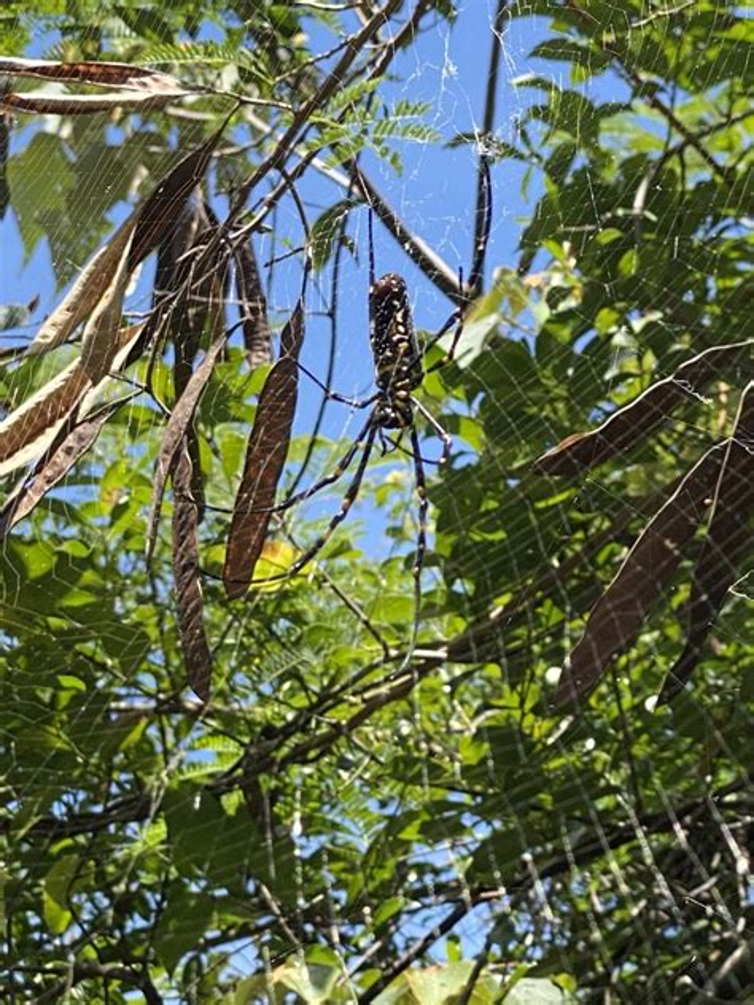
- depth at the golden orb weaver spider at <393, 393> (centimeters): 51.4
- the golden orb weaver spider at <393, 393> estimated length (centimeters): 11.5
